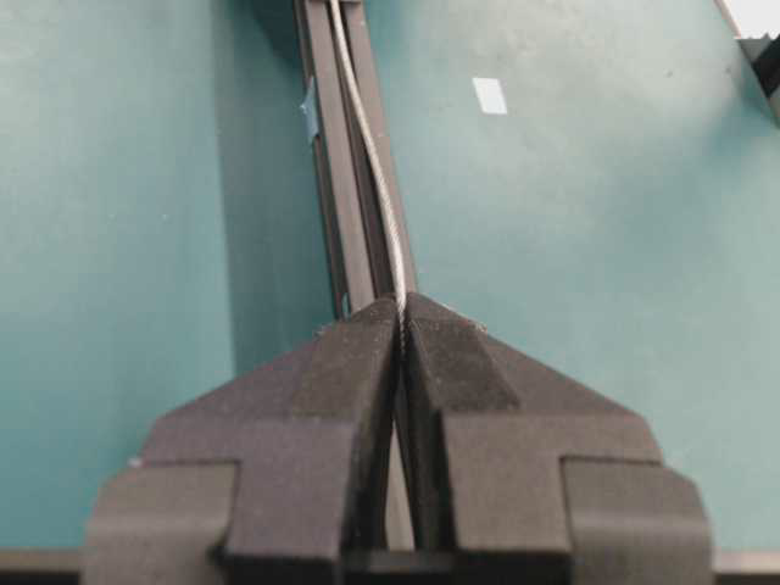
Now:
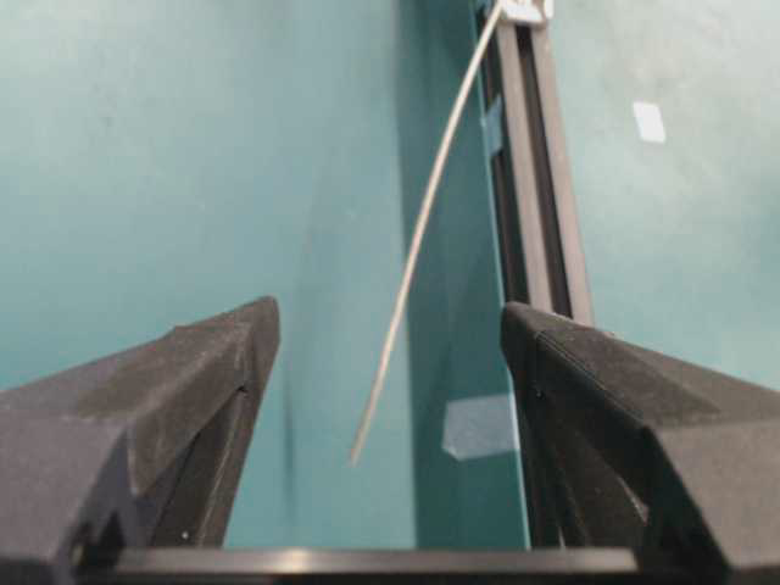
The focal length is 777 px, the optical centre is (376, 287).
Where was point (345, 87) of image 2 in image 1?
[157, 81]
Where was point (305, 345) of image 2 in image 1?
[115, 364]
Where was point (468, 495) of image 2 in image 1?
hidden
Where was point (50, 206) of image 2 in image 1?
out of view
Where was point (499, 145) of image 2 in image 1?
[316, 126]
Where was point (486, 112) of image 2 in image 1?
[305, 93]
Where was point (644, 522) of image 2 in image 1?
on the gripper
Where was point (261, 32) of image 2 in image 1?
[60, 29]
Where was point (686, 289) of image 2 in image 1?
[535, 264]
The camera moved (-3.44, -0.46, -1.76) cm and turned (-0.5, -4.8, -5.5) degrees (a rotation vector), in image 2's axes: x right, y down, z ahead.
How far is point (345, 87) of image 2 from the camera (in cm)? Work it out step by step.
Same point in image 1: (157, 81)
Lens distortion: small
Corrected for the turn = (157, 81) rotated by (0.5, 4.8, 5.5) degrees = (246, 61)
Shift in x = 246 − 345 = -99 px
Pixels from centre = 246 − 376 = -130 px
Depth = (focal length × move right − pixels from centre × move ahead) / shift = (777 × (-3.44) − (-130) × (-1.76)) / (-99) = (-2672.88 − 228.8) / (-99) = -2901.68 / (-99) = 29.3 cm
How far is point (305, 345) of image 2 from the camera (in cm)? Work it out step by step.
Same point in image 1: (115, 364)
Lens distortion: small
Corrected for the turn = (115, 364) rotated by (0.5, 4.8, 5.5) degrees = (180, 334)
Shift in x = 180 − 305 = -125 px
Pixels from centre = 180 − 376 = -196 px
Depth = (focal length × move right − pixels from centre × move ahead) / shift = (777 × (-3.44) − (-196) × (-1.76)) / (-125) = (-2672.88 − 344.96) / (-125) = -3017.84 / (-125) = 24.1 cm
